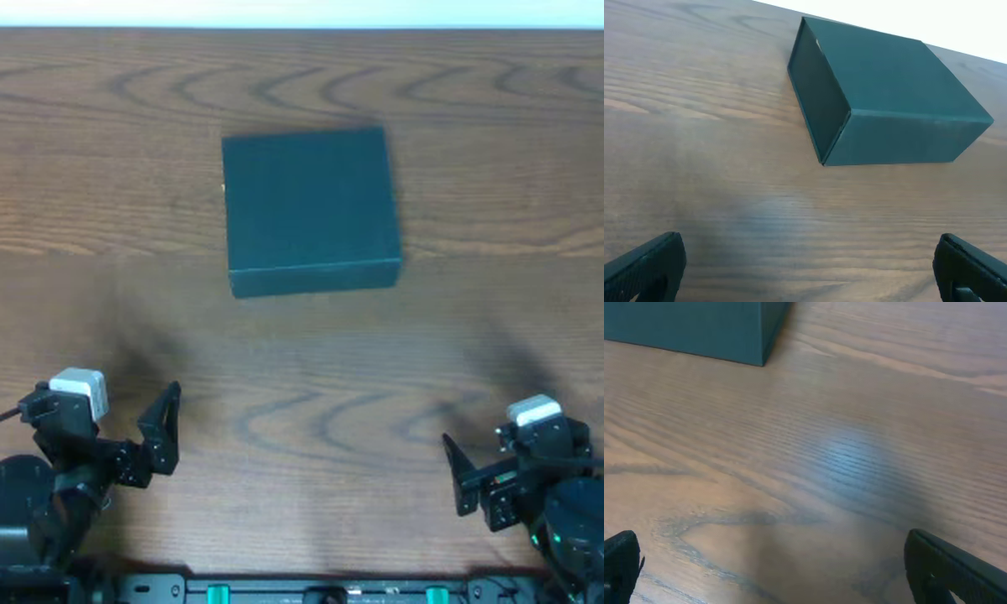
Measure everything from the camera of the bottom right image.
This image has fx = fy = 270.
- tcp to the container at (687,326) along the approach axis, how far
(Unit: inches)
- The along-axis distance from the fingertips to the container at (687,326) works out to 8.7 inches.
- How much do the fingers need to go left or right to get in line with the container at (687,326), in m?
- The left-right offset of the container at (687,326) with respect to the end effector is 0.080 metres left.
